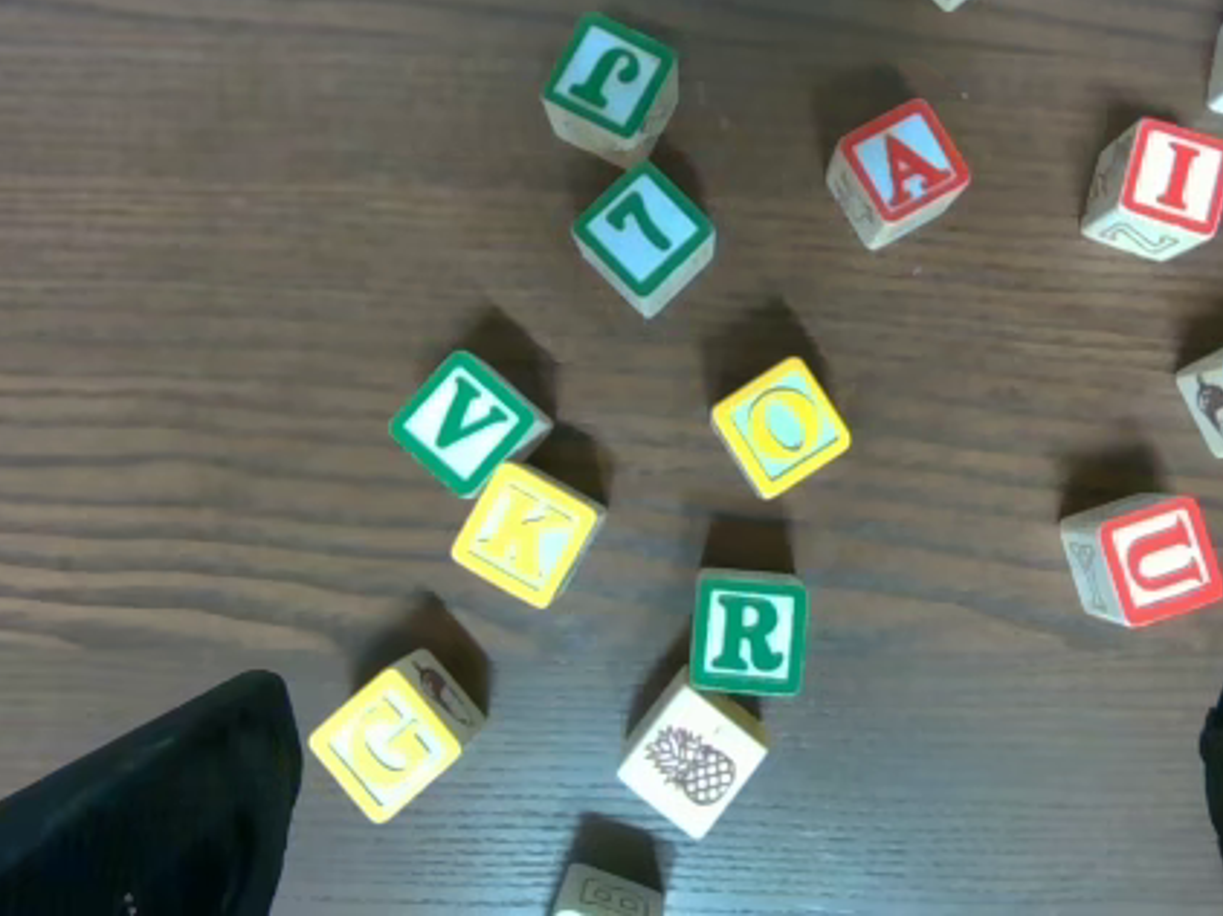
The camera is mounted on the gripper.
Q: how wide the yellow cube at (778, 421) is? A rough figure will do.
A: 3 centimeters.
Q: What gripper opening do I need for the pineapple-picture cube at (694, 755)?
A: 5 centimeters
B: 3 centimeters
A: B
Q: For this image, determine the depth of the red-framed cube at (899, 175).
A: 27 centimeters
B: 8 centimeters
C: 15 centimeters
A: A
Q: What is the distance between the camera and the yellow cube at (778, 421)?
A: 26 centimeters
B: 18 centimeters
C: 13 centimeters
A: A
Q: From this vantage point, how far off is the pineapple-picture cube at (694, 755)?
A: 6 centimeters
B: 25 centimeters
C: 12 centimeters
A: B
